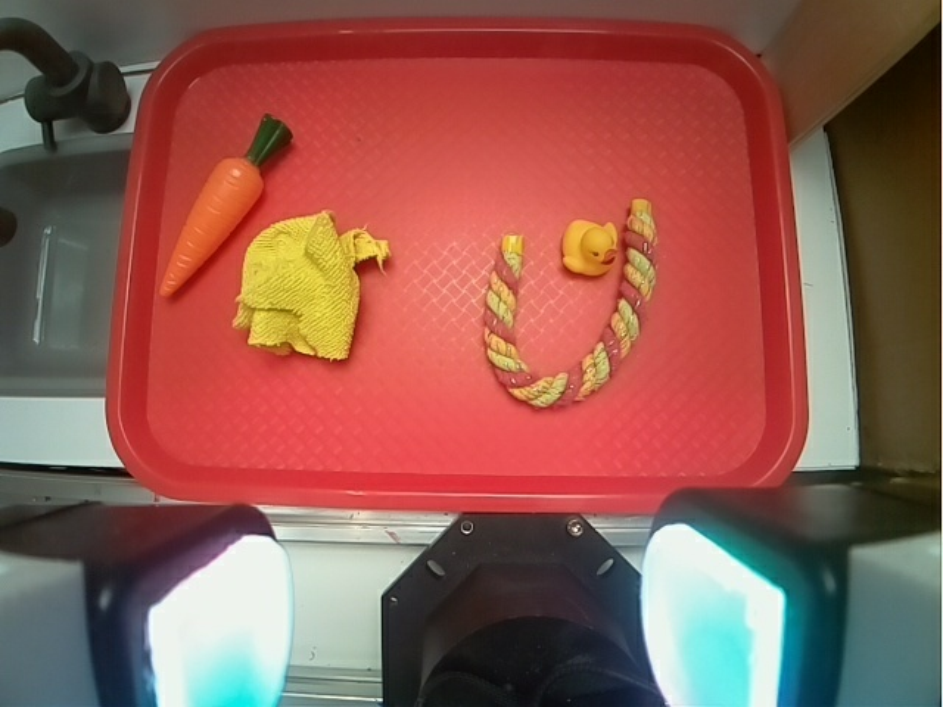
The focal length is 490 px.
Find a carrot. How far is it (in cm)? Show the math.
Location: (214, 220)
Endpoints: (161, 295), (279, 119)
Apparent size = sqrt((279 - 161)^2 + (295 - 119)^2) = 212 px
Real size ≈ 12.8 cm
Distance from the camera = focal length * real size / apparent size = 490 * 12.8 / 212 = 29.6 cm
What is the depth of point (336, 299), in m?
0.269
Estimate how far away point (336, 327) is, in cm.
27.1
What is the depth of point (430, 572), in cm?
26.3
